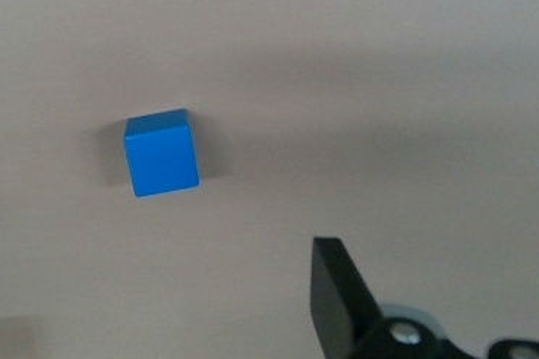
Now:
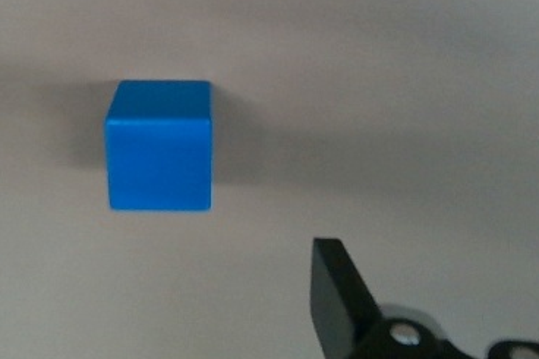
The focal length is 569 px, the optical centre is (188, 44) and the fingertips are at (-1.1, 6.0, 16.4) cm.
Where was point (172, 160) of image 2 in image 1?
[168, 155]
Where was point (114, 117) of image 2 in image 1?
[129, 135]
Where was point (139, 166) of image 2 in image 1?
[149, 162]
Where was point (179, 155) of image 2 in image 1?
[173, 151]
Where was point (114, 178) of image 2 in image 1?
[134, 173]
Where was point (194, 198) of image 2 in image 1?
[187, 179]
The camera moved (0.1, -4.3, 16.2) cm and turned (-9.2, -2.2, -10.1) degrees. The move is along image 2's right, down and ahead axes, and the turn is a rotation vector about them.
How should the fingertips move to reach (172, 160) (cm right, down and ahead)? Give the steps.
Same point in image 1: (168, 155)
Lens distortion: small
Corrected for the turn = (168, 155) rotated by (9.2, 2.2, 10.1) degrees = (179, 59)
Disparity in y = 59 - 160 = -101 px
Pixels from centre = 59 - 44 = 15 px
Depth = (focal length × move down - pixels from centre × move ahead) / disparity = (569 × (-4.3) - 15 × 16.2) / (-101) = (-2446.7 - 243) / (-101) = -2689.7 / (-101) = 26.6 cm
Right of the camera = (x - centre x) × depth / focal length = (172 - 188) × 26.6 / 569 = -0.7 cm
Down from the camera = (y - centre y) × depth / focal length = (160 - 44) × 26.6 / 569 = 5.4 cm
Offset = (right, down, depth) - fingertips = (-0.7, 5.4, 26.6) - (-1.1, 6.0, 16.4) = (0.4, -0.6, 10.2) cm
Between the fingers? no
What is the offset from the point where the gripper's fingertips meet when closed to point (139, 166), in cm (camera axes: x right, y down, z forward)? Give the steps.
Same point in image 1: (149, 162)
Lens distortion: small
Corrected for the turn = (149, 162) rotated by (9.2, 2.2, 10.1) degrees = (160, 63)
Disparity in y = 63 - 166 = -103 px
Pixels from centre = 63 - 44 = 19 px
Depth = (focal length × move down - pixels from centre × move ahead) / disparity = (569 × (-4.3) - 19 × 16.2) / (-103) = (-2446.7 - 307.8) / (-103) = -2754.5 / (-103) = 26.7 cm
Right of the camera = (x - centre x) × depth / focal length = (139 - 188) × 26.7 / 569 = -2.3 cm
Down from the camera = (y - centre y) × depth / focal length = (166 - 44) × 26.7 / 569 = 5.7 cm
Offset = (right, down, depth) - fingertips = (-2.3, 5.7, 26.7) - (-1.1, 6.0, 16.4) = (-1.2, -0.3, 10.3) cm
Between the fingers? no
